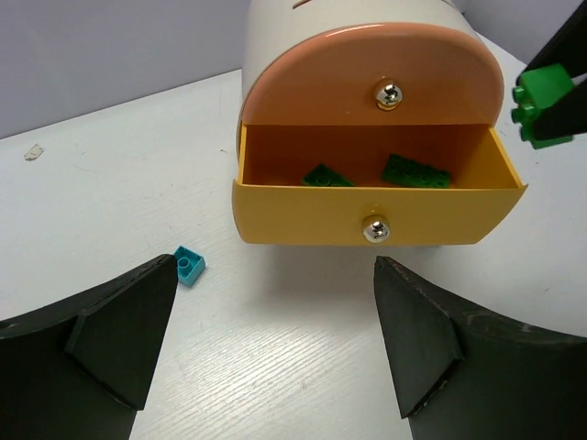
Operator: Which lies at a greater distance from the gripper's fingertips, the small shiny knob at column 376, row 229 or the green lego at column 402, row 171?
Robot: green lego
Operator: The small shiny knob at column 376, row 229 doesn't move. Which way, right or left, does the yellow drawer at column 278, row 211 need to travel in the image to reach it?
Robot: right
